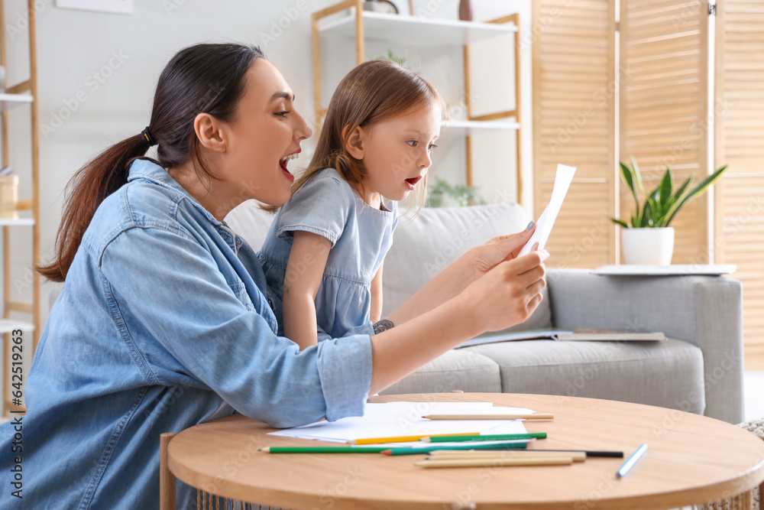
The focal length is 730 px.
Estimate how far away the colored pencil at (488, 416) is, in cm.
88.4
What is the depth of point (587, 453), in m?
0.718
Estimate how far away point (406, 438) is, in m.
0.774
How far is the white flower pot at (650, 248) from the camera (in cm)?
259.2
